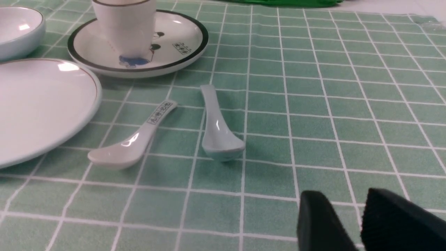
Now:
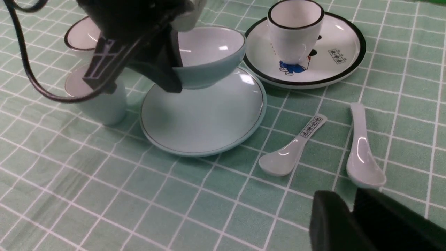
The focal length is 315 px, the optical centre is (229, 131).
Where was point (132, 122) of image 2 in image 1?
out of view
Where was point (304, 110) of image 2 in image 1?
[151, 100]
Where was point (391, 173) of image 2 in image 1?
[252, 144]
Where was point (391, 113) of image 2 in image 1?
[242, 91]
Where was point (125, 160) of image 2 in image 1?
out of view
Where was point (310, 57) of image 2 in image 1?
[153, 50]
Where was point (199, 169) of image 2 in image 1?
[2, 189]
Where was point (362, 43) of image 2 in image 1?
[204, 33]
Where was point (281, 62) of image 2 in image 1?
[121, 56]
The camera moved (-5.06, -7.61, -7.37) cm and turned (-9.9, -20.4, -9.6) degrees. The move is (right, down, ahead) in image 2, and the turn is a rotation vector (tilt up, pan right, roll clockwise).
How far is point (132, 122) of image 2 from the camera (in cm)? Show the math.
Match in image 1: out of view, so can't triangulate
Depth by eye ≈ 46.8 cm
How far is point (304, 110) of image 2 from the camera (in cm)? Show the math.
Match in image 1: (151, 100)
Lens distortion: small
With the camera's turn undone = (151, 100) rotated by (9.9, 20.4, 9.6) degrees = (275, 41)
Shift in y = 41 - 110 = -69 px
Pixels from centre = 41 - 131 = -90 px
Depth = (focal length · move down - pixels from centre · move ahead) / shift = (315 · (-7.61) - (-90) · (-7.37)) / (-69) = (-2397.15 - 663.3) / (-69) = -3060.45 / (-69) = 44.4 cm
